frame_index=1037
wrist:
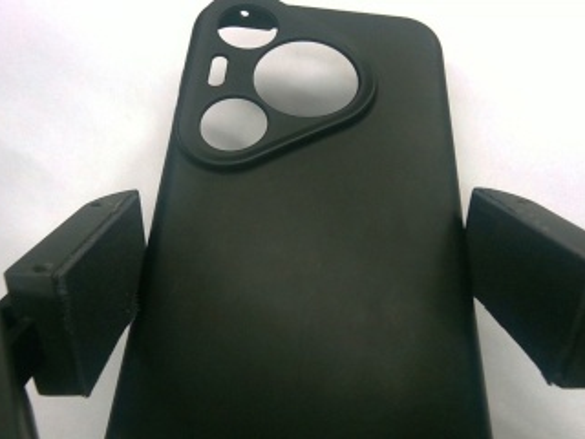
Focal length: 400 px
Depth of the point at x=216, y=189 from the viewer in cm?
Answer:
9.1
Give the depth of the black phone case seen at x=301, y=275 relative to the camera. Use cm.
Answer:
8.5
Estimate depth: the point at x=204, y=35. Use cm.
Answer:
10.6
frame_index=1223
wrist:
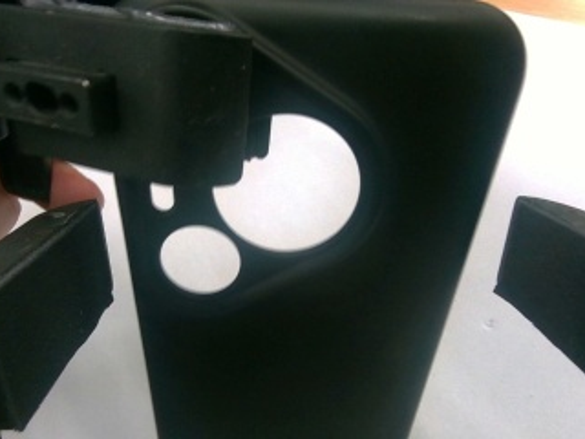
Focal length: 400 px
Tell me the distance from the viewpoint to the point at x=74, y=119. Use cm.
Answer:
5.7
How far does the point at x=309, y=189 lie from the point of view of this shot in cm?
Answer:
28.4
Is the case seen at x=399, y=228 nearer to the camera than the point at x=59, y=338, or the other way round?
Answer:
point at x=59, y=338
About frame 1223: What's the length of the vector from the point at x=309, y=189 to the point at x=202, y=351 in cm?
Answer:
17.9
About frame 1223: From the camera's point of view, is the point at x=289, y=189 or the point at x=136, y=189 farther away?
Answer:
point at x=289, y=189
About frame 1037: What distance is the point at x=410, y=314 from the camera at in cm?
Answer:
8.3
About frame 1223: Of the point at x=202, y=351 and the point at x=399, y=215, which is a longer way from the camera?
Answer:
point at x=202, y=351
